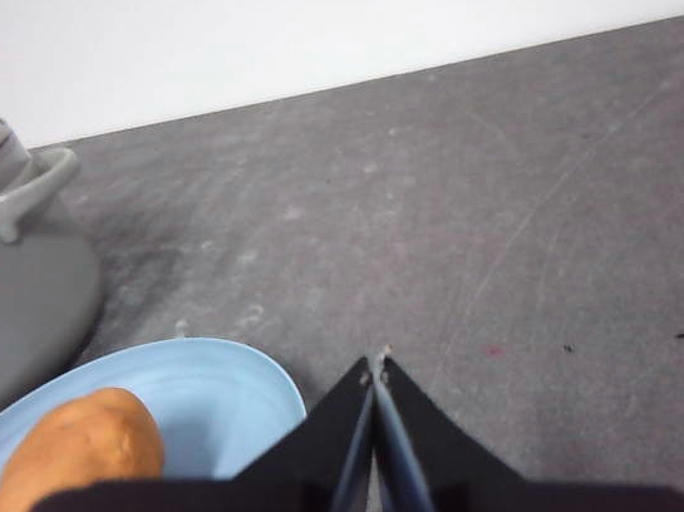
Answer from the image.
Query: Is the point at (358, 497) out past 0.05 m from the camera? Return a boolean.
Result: True
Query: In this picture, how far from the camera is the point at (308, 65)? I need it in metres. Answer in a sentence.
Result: The point at (308, 65) sits 0.742 m from the camera.
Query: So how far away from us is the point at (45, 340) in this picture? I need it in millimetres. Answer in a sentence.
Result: The estimated depth of the point at (45, 340) from the camera is 341 mm.
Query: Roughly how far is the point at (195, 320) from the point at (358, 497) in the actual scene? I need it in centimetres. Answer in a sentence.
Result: The straight-line distance between the point at (195, 320) and the point at (358, 497) is 30.2 cm.
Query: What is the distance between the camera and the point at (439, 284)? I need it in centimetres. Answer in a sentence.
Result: From the lens, the point at (439, 284) is about 35.0 cm away.
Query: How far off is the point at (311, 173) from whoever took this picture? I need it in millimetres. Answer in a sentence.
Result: The camera sees the point at (311, 173) at a depth of 545 mm.
